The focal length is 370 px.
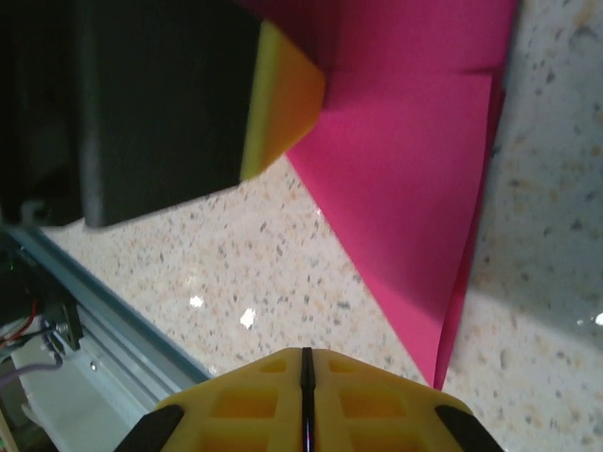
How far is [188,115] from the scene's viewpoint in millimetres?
75

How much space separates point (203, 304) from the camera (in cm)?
20.4

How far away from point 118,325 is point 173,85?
287mm

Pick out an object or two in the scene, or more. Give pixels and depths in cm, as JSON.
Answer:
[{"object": "rail", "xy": [93, 293], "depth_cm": 31.8}]

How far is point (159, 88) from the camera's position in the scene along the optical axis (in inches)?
2.75

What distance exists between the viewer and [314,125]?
0.121 meters

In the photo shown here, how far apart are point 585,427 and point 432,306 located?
0.162 ft

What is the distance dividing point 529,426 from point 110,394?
1.263ft

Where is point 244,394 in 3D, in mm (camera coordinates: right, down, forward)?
(-11, 32, 69)

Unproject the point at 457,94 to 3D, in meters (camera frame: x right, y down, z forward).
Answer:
(0.039, -0.033, 0.092)

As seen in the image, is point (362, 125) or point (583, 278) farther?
point (362, 125)

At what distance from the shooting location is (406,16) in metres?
0.094

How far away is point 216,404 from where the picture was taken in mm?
64

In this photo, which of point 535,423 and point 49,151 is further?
point 535,423

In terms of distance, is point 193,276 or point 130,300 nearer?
point 193,276

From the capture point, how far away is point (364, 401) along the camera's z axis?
70mm

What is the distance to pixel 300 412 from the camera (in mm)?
61

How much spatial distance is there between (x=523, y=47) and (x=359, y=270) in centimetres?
7.9
